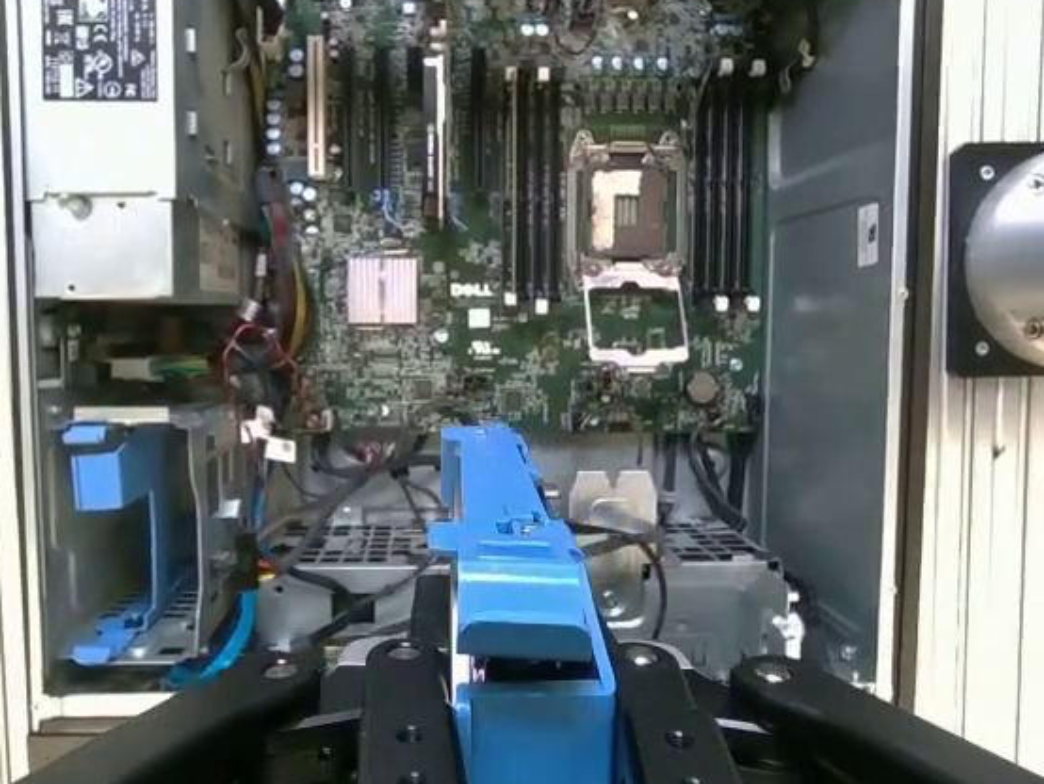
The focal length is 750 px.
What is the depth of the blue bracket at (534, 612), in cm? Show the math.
True size: about 2.1 cm
Opposite edges: (457, 624), (593, 603)
Apparent size = sqrt((593 - 457)^2 + (624 - 603)^2) = 138 px
Distance from the camera = focal length * true size / apparent size = 750 * 2.1 / 138 = 11.4 cm
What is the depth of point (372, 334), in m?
0.494
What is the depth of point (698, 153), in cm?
48.7
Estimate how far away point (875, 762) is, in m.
0.094
